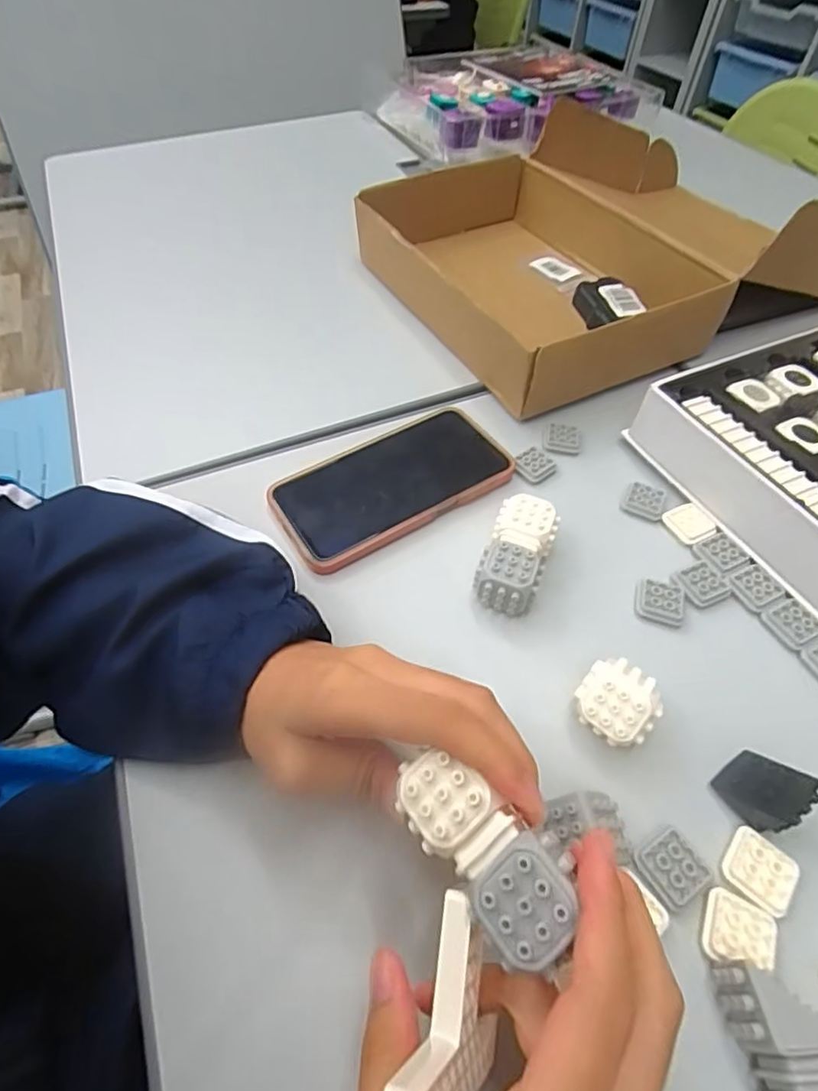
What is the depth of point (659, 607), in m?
0.36
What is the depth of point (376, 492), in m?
0.41
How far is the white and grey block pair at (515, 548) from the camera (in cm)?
36.3
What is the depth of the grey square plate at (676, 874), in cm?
26.5
